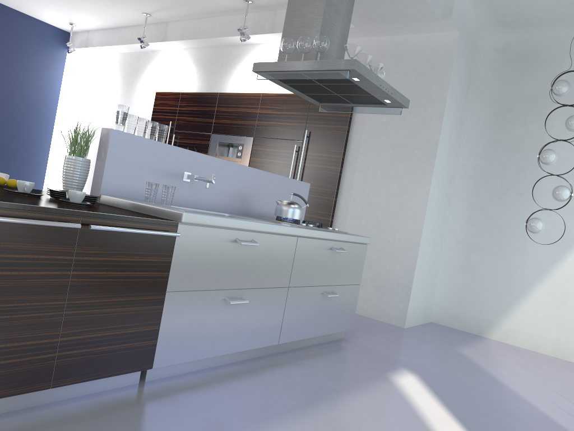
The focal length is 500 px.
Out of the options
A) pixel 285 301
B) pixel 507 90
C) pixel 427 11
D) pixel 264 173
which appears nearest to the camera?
pixel 285 301

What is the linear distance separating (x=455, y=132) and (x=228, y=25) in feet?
11.1

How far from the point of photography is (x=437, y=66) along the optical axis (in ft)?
17.6

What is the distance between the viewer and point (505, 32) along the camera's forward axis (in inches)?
227

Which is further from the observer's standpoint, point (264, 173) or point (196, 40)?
point (196, 40)

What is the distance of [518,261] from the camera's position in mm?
5516

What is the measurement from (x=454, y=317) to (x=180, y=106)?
193 inches

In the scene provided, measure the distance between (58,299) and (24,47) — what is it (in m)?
8.05

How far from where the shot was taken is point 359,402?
286cm

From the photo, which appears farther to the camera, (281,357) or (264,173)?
(264,173)

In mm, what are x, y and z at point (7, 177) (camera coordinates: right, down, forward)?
(-3931, -532, 6992)

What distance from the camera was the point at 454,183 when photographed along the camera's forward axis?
5.89m

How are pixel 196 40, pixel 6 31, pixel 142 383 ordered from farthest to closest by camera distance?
pixel 6 31, pixel 196 40, pixel 142 383

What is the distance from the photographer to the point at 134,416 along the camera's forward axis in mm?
2189

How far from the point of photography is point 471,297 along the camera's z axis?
18.9 ft

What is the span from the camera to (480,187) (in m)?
5.83

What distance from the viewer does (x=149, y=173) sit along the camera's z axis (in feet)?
10.5

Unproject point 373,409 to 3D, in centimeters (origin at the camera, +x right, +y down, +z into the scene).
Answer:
(49, 109, 279)

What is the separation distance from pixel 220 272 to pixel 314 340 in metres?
1.42

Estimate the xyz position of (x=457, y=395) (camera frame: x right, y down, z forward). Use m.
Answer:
(1.14, 1.20, 3.31)

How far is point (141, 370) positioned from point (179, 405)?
0.88 feet

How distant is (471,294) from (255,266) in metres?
3.60
